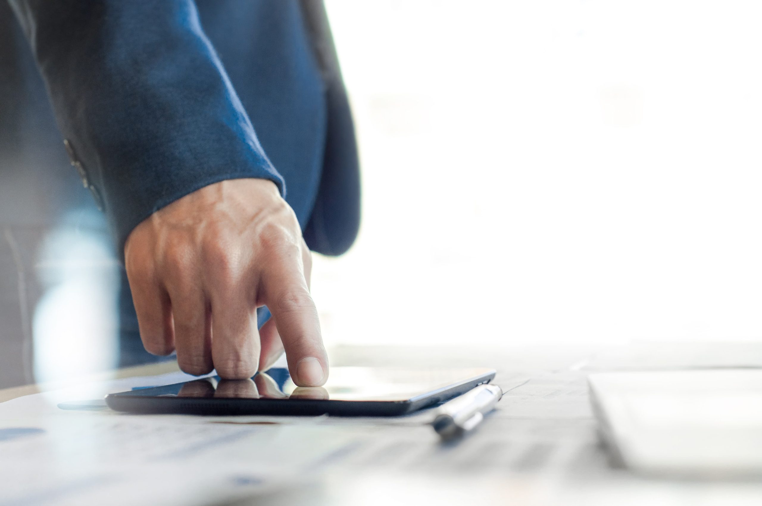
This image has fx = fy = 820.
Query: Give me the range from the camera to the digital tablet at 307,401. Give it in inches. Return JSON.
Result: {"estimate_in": 17.9}
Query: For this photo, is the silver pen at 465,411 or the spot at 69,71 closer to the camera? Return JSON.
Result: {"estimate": "silver pen at 465,411"}
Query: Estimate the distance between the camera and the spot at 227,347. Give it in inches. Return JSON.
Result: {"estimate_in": 21.9}
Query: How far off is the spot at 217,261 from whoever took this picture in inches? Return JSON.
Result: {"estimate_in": 21.6}
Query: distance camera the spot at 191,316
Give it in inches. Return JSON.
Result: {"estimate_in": 22.3}
